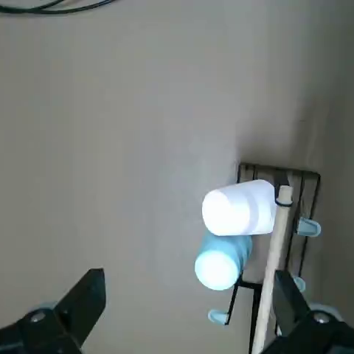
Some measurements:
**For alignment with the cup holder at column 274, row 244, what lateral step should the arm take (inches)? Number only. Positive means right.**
+3.3

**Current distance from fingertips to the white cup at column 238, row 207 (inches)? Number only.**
7.8

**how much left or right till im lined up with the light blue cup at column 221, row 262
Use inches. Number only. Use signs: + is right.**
+0.9

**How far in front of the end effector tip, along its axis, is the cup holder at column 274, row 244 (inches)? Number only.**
6.5

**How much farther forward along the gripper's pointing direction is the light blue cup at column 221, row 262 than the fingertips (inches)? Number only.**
7.5

